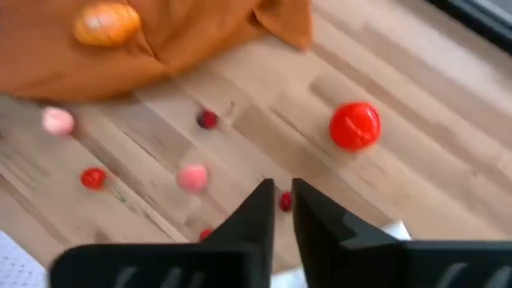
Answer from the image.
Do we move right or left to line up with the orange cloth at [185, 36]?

Left

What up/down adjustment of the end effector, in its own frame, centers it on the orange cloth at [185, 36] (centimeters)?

6.9cm up

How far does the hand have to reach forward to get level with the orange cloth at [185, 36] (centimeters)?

23.3cm

